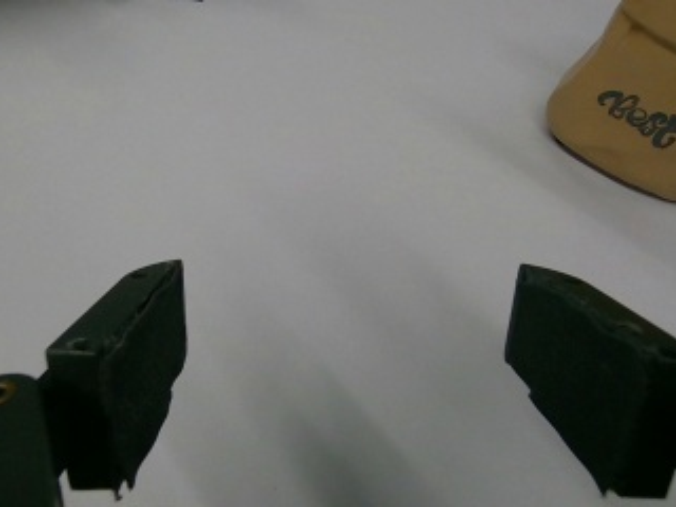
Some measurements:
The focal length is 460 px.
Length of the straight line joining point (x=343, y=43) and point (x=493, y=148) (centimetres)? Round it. Looks like 11 centimetres.
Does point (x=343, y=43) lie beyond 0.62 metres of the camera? no
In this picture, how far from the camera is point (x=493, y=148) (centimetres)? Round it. Around 22 centimetres.
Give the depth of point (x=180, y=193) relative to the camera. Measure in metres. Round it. It's roughly 0.19 metres from the lens.
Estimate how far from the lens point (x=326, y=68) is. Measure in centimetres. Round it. Somewhere near 25 centimetres.
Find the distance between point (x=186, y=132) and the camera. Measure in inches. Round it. The camera is 9 inches from point (x=186, y=132).
